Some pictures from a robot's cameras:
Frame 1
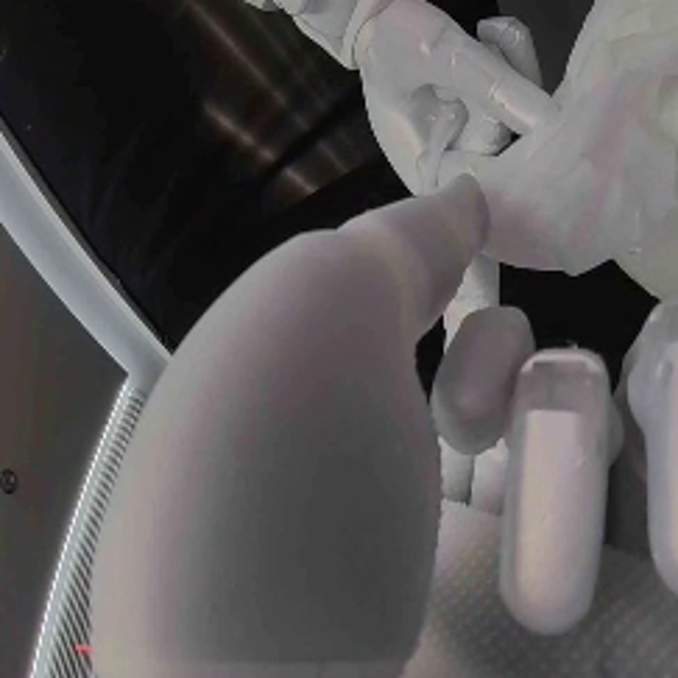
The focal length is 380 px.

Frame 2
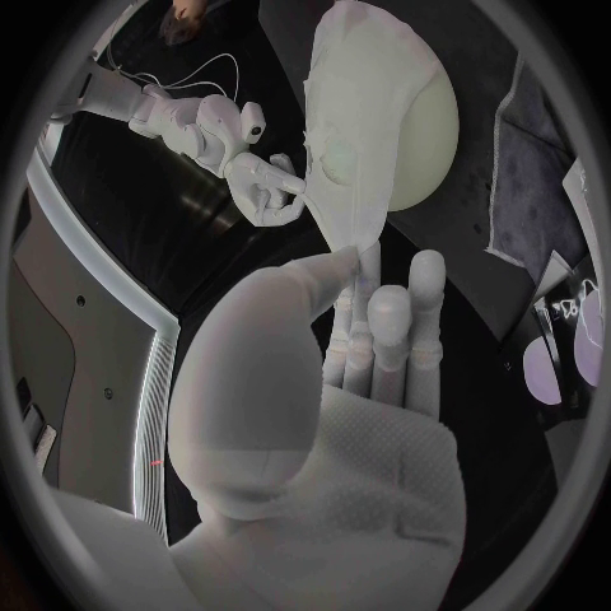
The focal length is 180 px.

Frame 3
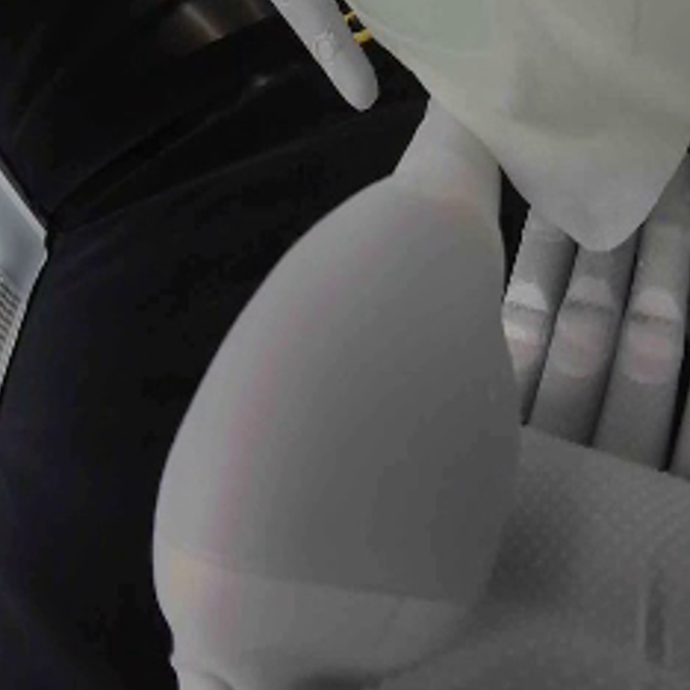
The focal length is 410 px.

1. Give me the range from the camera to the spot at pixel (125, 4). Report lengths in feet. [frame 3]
I'd say 2.7 feet.
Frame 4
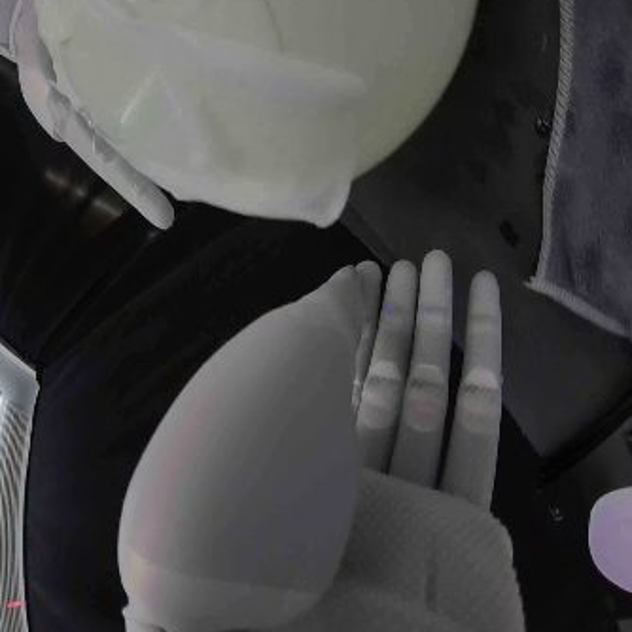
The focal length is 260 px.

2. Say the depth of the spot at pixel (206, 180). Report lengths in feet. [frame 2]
Its depth is about 2.7 feet.
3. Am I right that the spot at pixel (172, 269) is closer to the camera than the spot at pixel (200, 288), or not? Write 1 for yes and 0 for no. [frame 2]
1
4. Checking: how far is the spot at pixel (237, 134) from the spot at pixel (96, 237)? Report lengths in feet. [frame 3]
Just about 1.8 feet.
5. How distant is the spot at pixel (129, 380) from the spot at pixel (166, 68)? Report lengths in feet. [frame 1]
It's about 2.9 feet.
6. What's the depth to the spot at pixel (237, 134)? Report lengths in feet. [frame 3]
Close to 3.4 feet.
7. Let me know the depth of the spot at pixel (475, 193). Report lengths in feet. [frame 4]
0.5 feet from the camera.
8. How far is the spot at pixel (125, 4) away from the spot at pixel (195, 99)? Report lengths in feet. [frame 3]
I'd say 1.0 feet.
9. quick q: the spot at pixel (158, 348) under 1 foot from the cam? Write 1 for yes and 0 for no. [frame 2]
0
